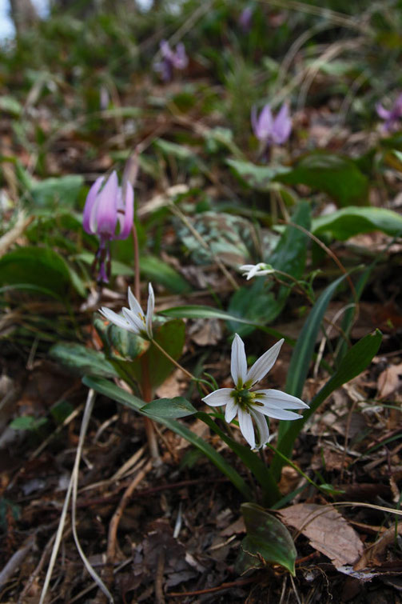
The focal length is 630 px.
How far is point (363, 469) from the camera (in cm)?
31.4
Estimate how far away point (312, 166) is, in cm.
44.2
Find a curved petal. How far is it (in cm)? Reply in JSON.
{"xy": [107, 208], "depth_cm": 32.5}
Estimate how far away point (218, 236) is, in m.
0.430
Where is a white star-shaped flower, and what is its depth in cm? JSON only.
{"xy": [253, 398], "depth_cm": 25.4}
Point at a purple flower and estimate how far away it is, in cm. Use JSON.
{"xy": [108, 218], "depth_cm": 32.6}
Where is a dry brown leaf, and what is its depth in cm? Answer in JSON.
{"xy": [325, 531], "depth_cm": 28.5}
